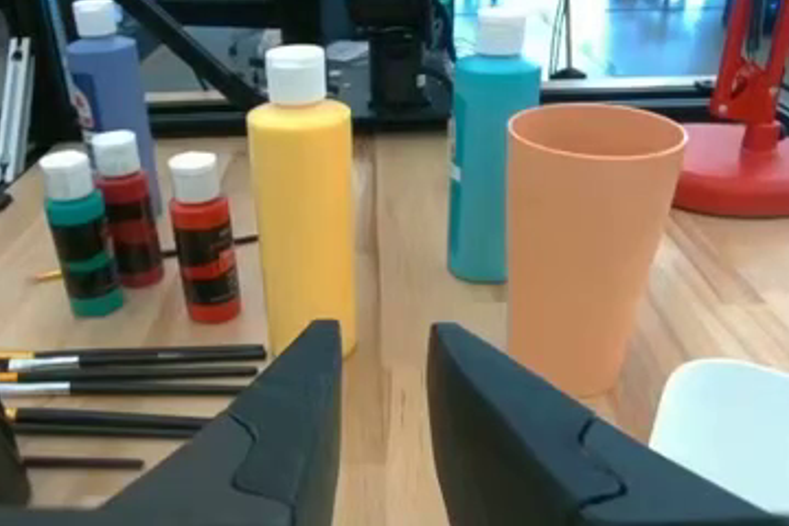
**Question:** Which side of the yellow bottle near (299,189), right or left in the camera view, faces away from the cup?
[A] right
[B] left
**Answer:** B

**Question:** Suppose each object is pasted where the other one was. Is the yellow bottle near (299,189) now to the right or left of the cup?
[A] right
[B] left
**Answer:** A

